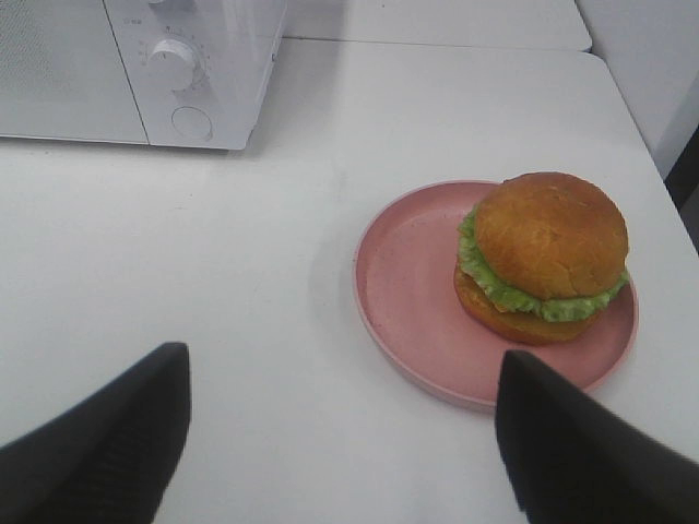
### Tell me how far into the scene the pink plate at (x=415, y=296) sits, measured from the camera.
Approx. 0.416 meters.

### Looking at this photo, what's the depth of the burger at (x=545, y=252)?
Approx. 0.337 meters.

### Measure how far the burger at (x=545, y=252) and the pink plate at (x=415, y=296) are from each other.
Approx. 0.111 meters.

### checking depth order, the surface at (x=110, y=117) or the surface at (x=513, y=474) nearer the camera?
The surface at (x=513, y=474).

### dist the surface at (x=435, y=70) to the surface at (x=162, y=357)?
Approx. 0.574 meters.

